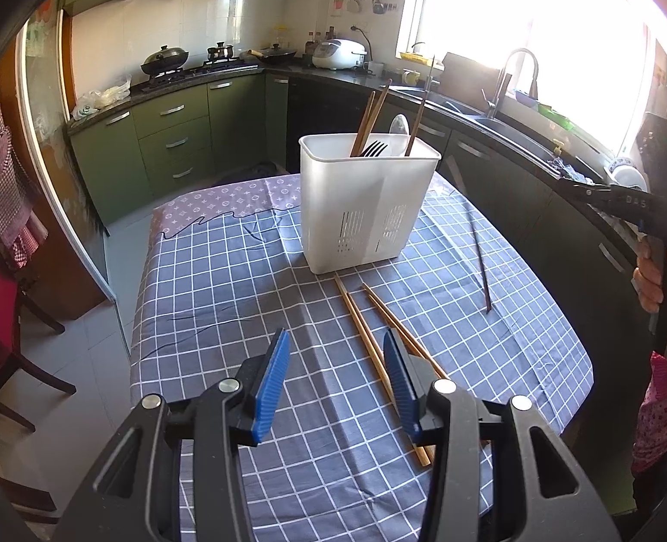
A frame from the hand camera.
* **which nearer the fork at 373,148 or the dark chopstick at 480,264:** the fork
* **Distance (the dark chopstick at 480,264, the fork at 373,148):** 253 millimetres
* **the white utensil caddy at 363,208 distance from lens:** 269 millimetres
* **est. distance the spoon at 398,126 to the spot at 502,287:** 279 millimetres
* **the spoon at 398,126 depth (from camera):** 274 millimetres
